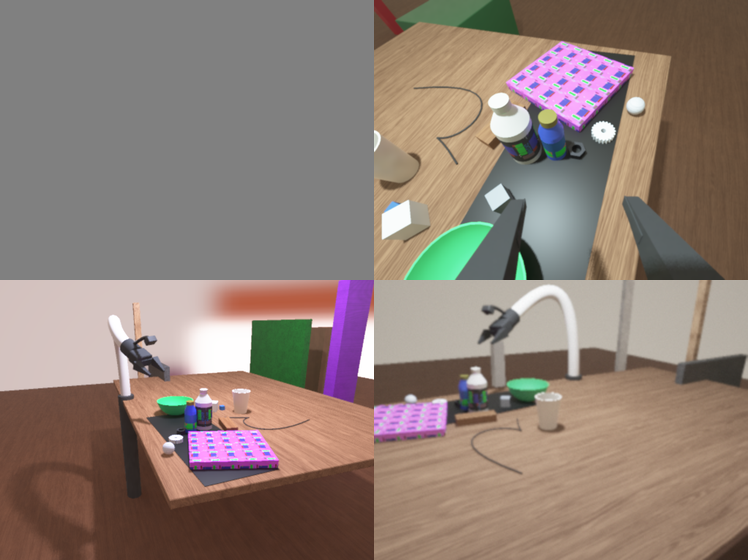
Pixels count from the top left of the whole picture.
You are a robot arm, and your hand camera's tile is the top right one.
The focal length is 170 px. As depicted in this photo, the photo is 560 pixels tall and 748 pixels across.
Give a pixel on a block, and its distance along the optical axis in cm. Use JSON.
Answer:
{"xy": [499, 198], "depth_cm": 29.5}

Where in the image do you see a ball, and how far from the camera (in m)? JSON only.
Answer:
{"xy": [635, 106], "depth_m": 0.377}

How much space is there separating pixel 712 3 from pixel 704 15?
1.076ft

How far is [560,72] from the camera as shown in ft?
1.557

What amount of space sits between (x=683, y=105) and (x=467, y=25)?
1602 mm

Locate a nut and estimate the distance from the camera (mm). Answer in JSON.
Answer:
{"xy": [575, 146], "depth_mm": 364}

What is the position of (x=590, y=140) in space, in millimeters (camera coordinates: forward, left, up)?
(378, -65, -2)

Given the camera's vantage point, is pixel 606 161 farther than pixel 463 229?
Yes

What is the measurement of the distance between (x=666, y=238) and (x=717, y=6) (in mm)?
2876

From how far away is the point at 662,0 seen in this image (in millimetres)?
2045

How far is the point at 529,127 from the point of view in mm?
288

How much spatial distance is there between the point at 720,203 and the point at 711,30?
1.718 meters

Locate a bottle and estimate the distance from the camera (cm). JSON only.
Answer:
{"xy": [514, 129], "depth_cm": 26.6}

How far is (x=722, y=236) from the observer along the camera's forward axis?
781 millimetres

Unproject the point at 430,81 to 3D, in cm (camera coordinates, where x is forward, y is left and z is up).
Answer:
(55.6, 43.0, 19.5)

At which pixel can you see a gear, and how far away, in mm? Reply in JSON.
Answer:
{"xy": [603, 129], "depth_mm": 377}

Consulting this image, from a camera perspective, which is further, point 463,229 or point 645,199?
point 645,199

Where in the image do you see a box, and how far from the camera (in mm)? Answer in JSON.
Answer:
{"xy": [571, 83], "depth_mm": 445}

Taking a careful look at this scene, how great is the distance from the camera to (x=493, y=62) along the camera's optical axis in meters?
0.578

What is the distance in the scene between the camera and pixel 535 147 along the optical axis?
33.2 centimetres

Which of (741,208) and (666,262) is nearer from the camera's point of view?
(666,262)

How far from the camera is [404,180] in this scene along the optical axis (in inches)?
14.41

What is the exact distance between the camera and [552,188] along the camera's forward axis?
32.9 centimetres
